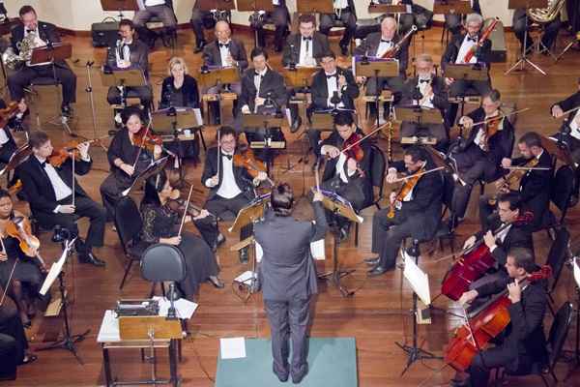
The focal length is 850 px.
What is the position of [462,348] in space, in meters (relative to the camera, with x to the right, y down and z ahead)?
(1.22, 1.10, 6.05)

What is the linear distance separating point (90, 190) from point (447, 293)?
418 centimetres

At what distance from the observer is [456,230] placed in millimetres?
8352

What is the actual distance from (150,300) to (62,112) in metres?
5.38

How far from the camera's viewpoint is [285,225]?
5992 millimetres

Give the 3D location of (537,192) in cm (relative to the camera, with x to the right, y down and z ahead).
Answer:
(221, -1, 761)

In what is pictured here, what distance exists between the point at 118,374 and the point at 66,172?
2196 mm

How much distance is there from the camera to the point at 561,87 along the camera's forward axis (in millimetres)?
11133

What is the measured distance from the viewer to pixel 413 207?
7.53m

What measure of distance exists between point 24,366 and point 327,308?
251 cm

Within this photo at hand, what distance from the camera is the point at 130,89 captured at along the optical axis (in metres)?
10.3

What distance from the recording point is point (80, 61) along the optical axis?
41.1 feet

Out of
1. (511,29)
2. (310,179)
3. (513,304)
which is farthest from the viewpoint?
(511,29)

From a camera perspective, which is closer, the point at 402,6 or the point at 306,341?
the point at 306,341

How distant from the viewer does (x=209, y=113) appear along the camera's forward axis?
10523 millimetres

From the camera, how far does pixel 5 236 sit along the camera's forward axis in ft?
22.7

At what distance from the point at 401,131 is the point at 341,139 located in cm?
93

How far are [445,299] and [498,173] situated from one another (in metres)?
1.69

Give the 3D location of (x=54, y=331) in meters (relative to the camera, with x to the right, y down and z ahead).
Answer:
(-1.96, 1.15, 7.13)

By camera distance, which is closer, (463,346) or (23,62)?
(463,346)

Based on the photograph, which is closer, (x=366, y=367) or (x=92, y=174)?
(x=366, y=367)

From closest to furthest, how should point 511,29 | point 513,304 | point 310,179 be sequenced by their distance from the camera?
point 513,304 < point 310,179 < point 511,29

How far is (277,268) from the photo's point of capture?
6.07 meters
